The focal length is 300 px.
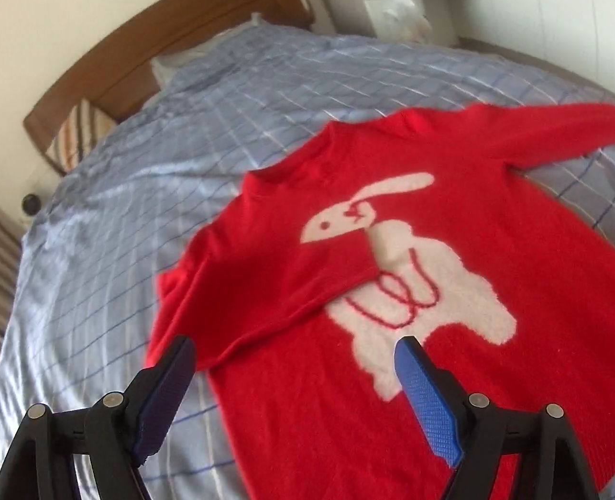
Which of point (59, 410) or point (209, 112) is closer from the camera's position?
point (59, 410)

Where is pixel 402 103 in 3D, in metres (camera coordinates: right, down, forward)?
(0.147, -0.224, 0.395)

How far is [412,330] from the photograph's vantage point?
0.191 meters

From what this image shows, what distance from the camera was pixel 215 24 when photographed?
1.165 m

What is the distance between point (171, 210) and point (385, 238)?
1.175 ft

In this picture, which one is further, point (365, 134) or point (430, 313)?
point (365, 134)

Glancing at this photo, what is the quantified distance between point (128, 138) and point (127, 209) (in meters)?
0.581

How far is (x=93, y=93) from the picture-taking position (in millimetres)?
1112

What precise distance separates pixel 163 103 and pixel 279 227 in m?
1.073

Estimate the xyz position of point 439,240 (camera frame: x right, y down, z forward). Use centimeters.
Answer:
(11.1, -0.9, 23.0)

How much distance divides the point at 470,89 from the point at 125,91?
1.587 m

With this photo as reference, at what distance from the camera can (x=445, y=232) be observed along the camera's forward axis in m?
0.233

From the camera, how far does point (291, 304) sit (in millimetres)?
239

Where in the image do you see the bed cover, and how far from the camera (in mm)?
(115, 238), 483 mm

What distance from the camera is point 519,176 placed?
0.240 metres

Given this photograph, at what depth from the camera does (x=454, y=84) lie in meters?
0.377

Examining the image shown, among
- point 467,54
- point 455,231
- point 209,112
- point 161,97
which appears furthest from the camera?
point 161,97

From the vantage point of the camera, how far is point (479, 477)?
0.041 metres
